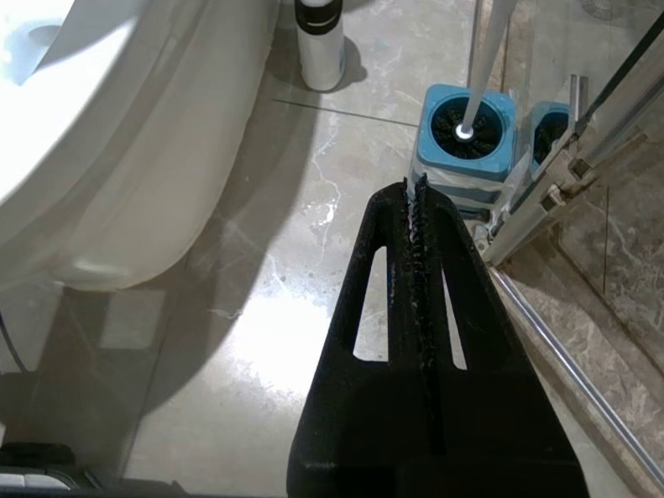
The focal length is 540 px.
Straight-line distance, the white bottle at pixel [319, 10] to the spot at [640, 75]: forty-one centimetres.
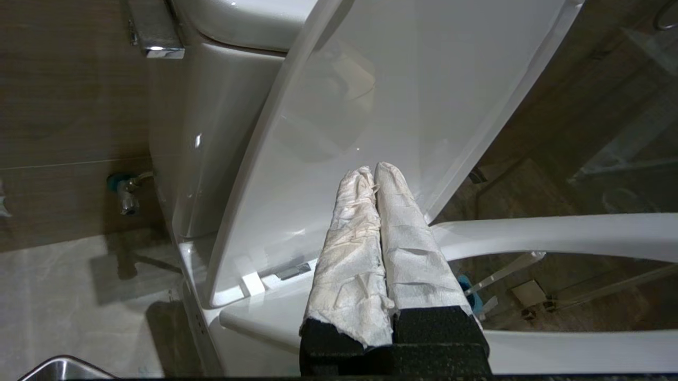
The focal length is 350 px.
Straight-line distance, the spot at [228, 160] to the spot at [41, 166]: forty-six centimetres.
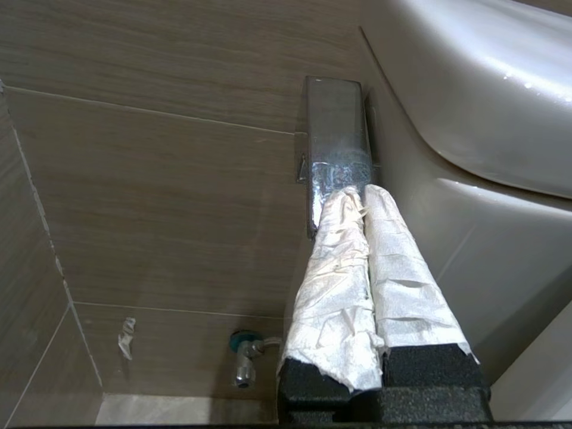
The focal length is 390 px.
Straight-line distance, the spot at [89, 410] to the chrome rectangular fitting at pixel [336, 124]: seventy-two centimetres.
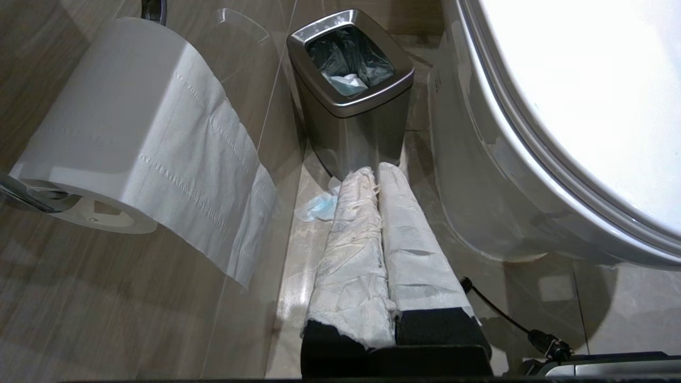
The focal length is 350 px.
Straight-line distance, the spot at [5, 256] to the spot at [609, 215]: forty-seven centimetres.
